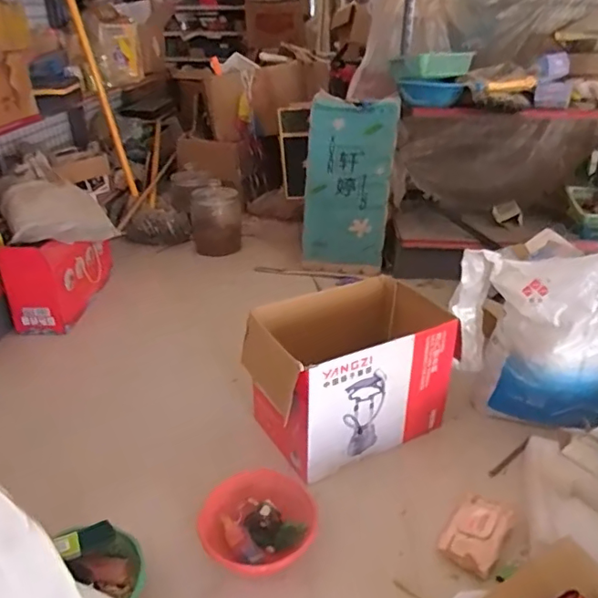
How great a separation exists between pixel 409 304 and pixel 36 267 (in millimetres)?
1275

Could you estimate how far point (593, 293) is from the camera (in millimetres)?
1159

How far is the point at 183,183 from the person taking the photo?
2.761 m

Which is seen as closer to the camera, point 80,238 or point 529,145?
point 80,238

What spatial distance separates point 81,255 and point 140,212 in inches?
28.25

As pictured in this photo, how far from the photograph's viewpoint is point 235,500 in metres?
1.111

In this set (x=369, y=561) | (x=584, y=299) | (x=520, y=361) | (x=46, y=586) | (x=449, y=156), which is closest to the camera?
(x=46, y=586)

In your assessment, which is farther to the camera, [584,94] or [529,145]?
[529,145]

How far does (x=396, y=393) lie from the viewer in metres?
1.229

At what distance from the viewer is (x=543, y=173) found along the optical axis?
257.4 centimetres

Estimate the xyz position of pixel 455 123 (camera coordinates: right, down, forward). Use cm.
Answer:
(66.8, -75.0, 226.1)

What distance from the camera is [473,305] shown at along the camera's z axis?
4.564 feet

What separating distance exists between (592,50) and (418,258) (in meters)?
1.063

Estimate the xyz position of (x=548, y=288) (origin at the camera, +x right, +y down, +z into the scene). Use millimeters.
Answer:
(568, -24, 1205)

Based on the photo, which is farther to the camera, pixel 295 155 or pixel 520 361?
pixel 295 155

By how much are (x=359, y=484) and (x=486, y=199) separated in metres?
1.966

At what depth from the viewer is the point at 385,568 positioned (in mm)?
1027

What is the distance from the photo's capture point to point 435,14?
7.611 ft

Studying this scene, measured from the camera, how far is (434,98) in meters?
2.013

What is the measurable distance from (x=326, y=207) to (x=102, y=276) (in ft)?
3.186

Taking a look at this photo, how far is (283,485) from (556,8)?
241.3 centimetres

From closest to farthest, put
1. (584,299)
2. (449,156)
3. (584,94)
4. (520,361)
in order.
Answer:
(584,299), (520,361), (584,94), (449,156)

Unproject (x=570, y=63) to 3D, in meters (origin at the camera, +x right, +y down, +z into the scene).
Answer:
(1.072, -0.932, 2.092)
